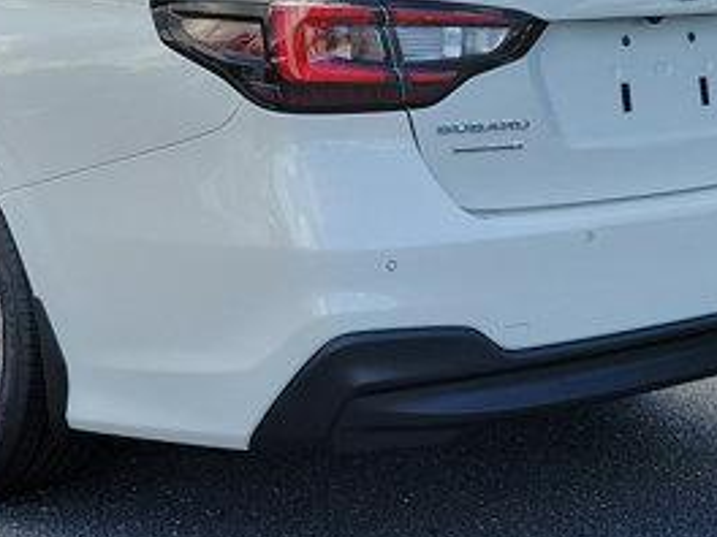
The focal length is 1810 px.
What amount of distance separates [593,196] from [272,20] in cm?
68

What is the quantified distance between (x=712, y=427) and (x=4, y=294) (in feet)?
5.91

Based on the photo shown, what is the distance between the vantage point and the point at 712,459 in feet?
13.7

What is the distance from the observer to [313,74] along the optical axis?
302 centimetres

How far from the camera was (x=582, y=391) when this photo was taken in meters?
3.26

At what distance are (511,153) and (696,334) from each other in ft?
1.81

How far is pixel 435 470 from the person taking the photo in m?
4.03

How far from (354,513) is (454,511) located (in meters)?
0.21

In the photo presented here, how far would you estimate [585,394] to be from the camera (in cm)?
326

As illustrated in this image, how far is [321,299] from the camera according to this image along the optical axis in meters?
3.02

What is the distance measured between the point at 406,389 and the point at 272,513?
0.77 meters

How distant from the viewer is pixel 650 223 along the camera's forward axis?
332 centimetres

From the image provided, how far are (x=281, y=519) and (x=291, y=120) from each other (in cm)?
103

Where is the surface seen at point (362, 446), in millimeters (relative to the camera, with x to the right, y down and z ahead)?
(6, 302, 3120)

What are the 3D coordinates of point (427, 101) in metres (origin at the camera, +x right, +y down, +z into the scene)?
(0.12, -0.28, 3.08)

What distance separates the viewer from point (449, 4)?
10.1ft

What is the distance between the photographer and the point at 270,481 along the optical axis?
12.9ft

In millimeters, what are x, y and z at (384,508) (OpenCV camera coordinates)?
(51, 496, 3798)
